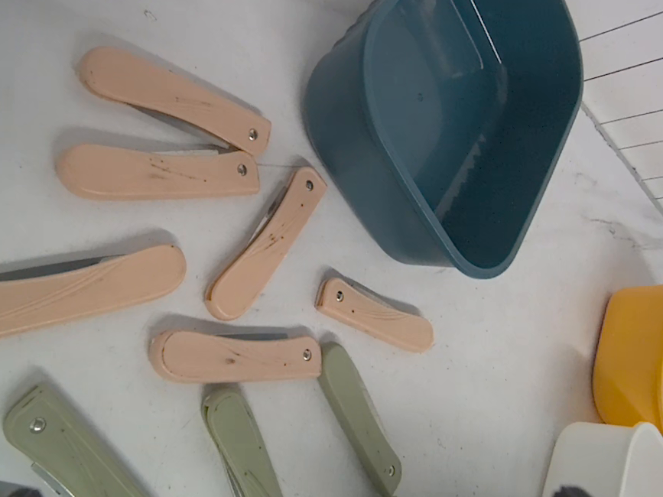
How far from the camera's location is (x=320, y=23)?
0.32 m

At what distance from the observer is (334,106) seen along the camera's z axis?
0.27 metres

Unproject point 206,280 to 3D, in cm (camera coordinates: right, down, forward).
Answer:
(-6.3, 1.5, 25.6)

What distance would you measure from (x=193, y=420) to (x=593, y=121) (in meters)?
0.57

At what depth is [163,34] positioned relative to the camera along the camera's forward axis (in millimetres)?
244

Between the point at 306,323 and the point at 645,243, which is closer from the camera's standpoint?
the point at 306,323

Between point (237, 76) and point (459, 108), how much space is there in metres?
0.20

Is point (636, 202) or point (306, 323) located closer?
point (306, 323)

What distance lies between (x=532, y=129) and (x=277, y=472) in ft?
0.98

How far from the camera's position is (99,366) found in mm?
218

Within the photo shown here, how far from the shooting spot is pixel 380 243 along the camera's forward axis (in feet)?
1.08

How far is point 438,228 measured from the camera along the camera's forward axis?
279 mm

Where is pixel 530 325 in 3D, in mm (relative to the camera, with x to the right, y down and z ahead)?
(169, 61, 469)

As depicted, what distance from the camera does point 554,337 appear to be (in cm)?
49.7

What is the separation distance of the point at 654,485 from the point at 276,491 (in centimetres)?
42.4

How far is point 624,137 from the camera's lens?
25.58 inches

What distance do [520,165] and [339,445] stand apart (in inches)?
8.81

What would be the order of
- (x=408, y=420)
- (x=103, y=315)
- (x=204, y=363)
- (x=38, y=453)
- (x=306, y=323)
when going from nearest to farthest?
(x=38, y=453) < (x=103, y=315) < (x=204, y=363) < (x=306, y=323) < (x=408, y=420)

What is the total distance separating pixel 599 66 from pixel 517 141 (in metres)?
0.23

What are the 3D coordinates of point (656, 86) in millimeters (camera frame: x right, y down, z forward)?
(337, -161, 567)

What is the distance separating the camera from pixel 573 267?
21.07 inches

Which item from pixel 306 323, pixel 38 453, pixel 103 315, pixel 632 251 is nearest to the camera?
pixel 38 453

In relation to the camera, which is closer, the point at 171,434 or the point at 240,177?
the point at 171,434
